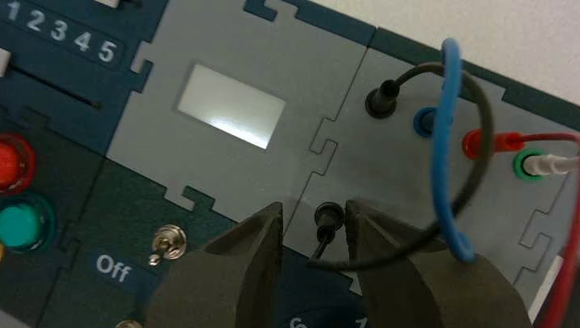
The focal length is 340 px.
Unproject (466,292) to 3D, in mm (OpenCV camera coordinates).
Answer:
(37, 27, 71)

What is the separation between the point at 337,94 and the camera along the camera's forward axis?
0.508ft

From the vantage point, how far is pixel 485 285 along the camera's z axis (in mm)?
72

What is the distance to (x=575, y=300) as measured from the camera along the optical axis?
0.479 ft

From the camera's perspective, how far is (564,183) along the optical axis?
5.55 inches

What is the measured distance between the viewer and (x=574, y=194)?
140 mm

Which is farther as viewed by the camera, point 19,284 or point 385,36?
point 19,284

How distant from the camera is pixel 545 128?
5.56 inches

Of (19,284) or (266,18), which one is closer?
(266,18)

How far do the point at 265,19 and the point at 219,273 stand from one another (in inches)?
4.84

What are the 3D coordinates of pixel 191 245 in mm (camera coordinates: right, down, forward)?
(-48, 39, 168)

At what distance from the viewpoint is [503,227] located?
0.475 ft

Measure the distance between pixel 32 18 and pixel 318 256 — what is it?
0.624ft

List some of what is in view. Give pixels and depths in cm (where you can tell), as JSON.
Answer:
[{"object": "black wire", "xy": [327, 217]}, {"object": "blue plug", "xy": [423, 122], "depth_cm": 14.7}, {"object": "red plug", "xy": [475, 141], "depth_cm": 14.2}, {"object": "blue lead", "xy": [441, 150]}]

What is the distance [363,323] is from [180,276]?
0.354ft

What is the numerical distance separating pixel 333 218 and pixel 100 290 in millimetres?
124

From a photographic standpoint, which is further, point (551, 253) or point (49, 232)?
point (49, 232)

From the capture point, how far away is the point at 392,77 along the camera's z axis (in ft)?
0.493
